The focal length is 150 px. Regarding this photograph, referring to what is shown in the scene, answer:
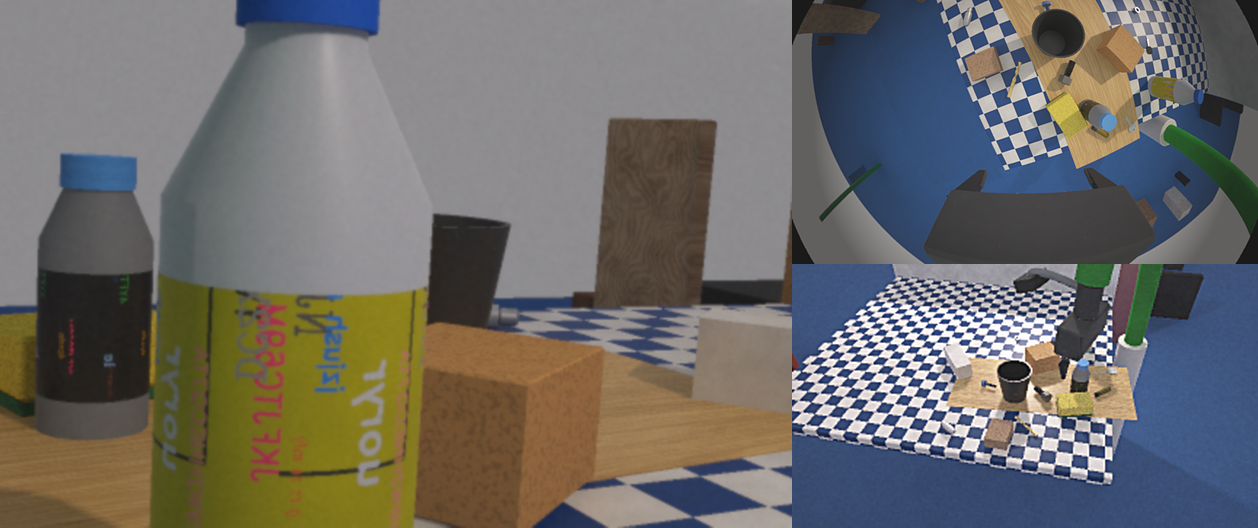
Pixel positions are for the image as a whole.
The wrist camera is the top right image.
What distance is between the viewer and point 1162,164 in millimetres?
1232

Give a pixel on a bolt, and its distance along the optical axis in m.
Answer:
(1067,73), 0.296 m

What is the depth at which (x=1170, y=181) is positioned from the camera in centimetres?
133.0

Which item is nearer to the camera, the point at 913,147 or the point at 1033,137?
the point at 1033,137

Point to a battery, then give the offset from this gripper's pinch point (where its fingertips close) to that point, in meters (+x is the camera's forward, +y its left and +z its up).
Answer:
(1100, 132), offset (0.183, -0.171, 0.042)

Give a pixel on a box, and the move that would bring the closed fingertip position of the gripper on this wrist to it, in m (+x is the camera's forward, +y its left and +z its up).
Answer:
(983,64), offset (0.123, 0.095, 0.179)

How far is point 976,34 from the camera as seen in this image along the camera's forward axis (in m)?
0.286

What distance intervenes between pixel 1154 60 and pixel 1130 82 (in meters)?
0.114

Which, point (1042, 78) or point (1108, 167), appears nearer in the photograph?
point (1042, 78)

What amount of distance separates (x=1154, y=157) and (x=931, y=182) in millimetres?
2344

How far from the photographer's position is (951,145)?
3.925 ft

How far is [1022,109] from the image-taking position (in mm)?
346

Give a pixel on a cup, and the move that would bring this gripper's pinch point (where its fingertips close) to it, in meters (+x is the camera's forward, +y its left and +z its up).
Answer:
[1057, 33], offset (0.119, -0.059, 0.254)

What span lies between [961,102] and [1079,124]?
3.186 feet

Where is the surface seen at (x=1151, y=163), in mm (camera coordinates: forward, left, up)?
(1222, -1334, -327)

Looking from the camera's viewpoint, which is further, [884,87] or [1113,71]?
[884,87]

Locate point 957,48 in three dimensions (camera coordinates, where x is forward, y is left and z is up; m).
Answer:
(0.297, 0.157, 0.194)

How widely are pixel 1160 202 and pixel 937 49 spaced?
3177 millimetres

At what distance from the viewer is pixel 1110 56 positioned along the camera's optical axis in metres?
0.266

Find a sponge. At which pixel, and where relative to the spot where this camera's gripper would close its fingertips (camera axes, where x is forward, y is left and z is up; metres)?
[1066, 114], offset (0.151, -0.075, 0.079)

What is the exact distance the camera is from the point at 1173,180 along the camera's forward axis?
1.326 m

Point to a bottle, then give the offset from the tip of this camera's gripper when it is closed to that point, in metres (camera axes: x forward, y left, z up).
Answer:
[1097,115], offset (0.091, -0.117, 0.072)

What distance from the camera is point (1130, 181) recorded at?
4.267 feet
